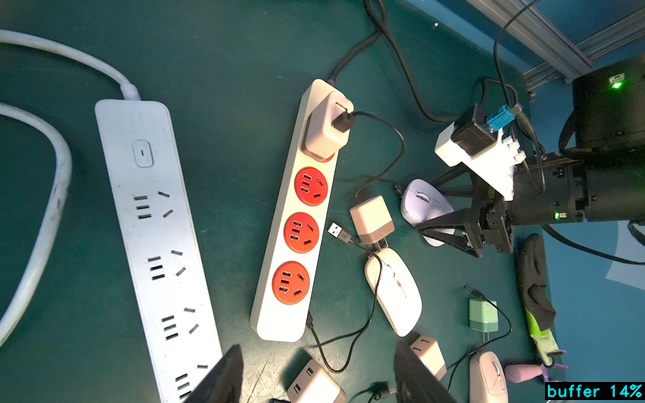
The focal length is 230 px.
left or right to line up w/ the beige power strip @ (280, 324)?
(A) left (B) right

A

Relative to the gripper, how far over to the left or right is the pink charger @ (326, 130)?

Right: 0.3 in.

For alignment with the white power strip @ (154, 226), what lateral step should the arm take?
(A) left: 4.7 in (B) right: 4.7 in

A

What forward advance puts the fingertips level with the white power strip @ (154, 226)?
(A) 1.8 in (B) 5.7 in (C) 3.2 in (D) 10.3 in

C

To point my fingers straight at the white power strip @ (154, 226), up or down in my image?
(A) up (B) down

A

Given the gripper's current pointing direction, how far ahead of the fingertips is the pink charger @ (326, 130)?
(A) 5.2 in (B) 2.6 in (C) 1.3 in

A

